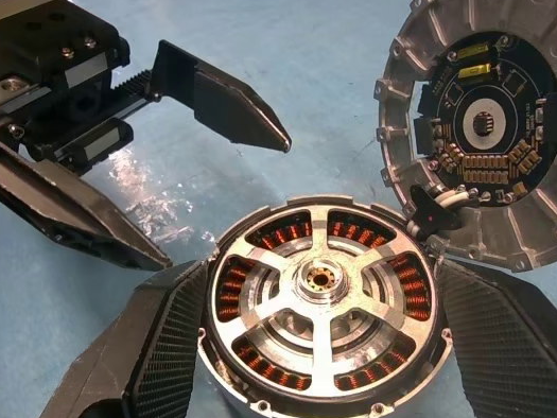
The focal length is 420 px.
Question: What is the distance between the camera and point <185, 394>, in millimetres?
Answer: 82 millimetres

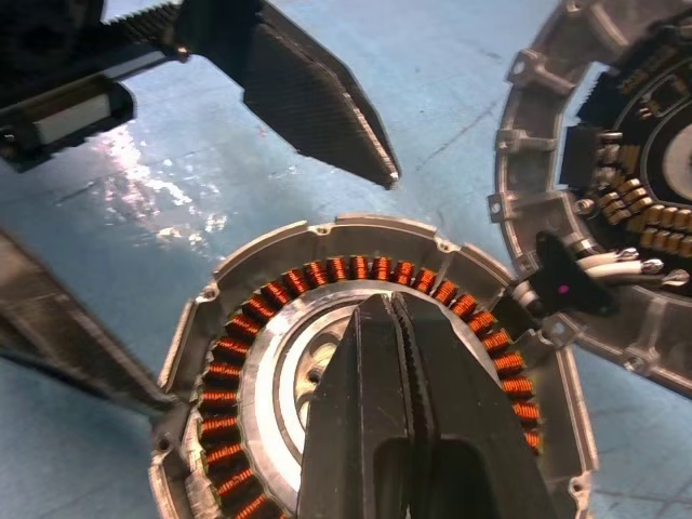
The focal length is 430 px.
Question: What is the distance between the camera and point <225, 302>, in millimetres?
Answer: 111 millimetres

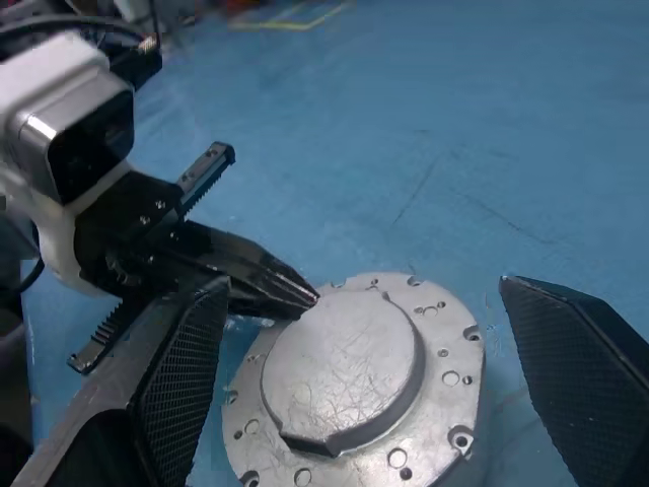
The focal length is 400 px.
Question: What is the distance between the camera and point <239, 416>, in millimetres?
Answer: 137 millimetres

